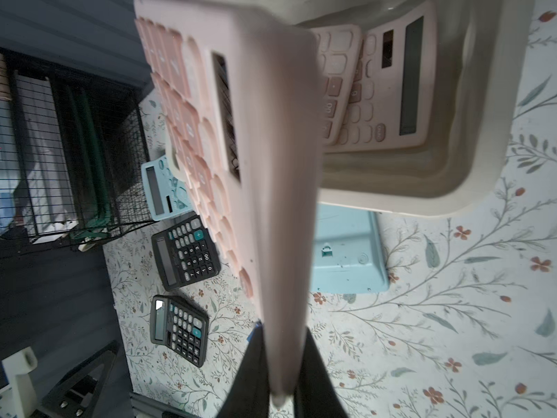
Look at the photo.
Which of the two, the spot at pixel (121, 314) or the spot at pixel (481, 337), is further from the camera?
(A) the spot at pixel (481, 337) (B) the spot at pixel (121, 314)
(B) the spot at pixel (121, 314)

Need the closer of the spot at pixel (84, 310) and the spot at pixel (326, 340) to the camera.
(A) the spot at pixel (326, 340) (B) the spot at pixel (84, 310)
(A) the spot at pixel (326, 340)

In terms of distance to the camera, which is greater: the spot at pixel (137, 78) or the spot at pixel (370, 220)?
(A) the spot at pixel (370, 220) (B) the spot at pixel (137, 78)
(B) the spot at pixel (137, 78)

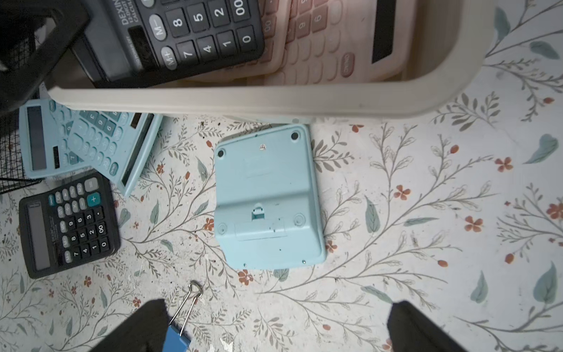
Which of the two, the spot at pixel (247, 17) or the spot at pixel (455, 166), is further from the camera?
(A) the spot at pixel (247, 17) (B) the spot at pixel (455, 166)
(B) the spot at pixel (455, 166)

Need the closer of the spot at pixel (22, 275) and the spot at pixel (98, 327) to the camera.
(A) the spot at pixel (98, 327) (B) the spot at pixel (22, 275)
(A) the spot at pixel (98, 327)

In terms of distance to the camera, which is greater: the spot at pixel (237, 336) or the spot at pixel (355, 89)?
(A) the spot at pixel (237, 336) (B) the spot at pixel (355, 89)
(A) the spot at pixel (237, 336)

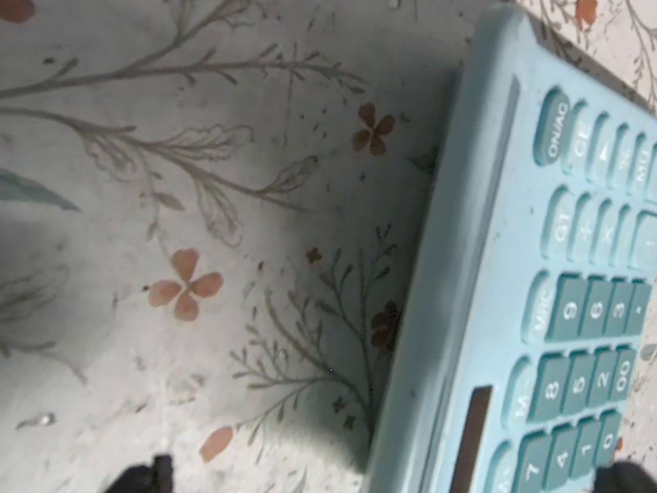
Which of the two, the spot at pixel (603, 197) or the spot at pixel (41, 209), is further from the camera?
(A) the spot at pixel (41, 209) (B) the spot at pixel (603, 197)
(B) the spot at pixel (603, 197)

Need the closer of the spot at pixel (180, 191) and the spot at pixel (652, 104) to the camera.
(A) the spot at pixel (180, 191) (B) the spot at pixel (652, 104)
(A) the spot at pixel (180, 191)

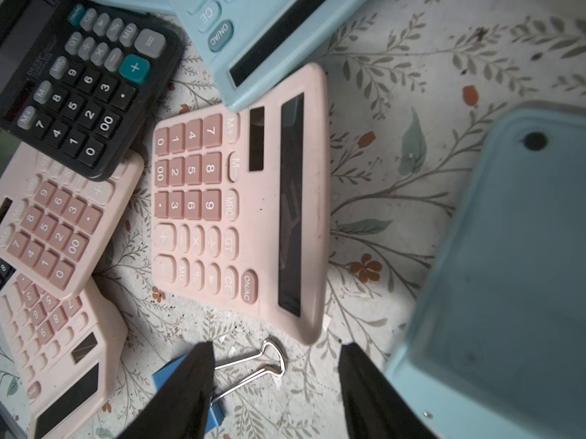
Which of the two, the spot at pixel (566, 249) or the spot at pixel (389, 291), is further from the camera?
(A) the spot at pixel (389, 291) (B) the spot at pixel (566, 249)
(A) the spot at pixel (389, 291)

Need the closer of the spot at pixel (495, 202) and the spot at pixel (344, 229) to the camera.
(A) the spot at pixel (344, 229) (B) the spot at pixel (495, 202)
(B) the spot at pixel (495, 202)

